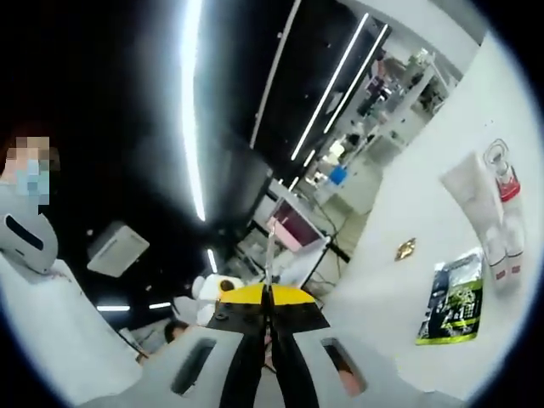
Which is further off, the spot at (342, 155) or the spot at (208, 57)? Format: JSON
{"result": "spot at (342, 155)"}
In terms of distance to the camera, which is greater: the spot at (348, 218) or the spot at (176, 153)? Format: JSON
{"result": "spot at (348, 218)"}
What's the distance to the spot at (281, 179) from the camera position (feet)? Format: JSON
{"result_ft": 18.7}
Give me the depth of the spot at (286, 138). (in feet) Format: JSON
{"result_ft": 15.1}
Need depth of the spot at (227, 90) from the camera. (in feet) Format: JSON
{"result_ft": 7.2}
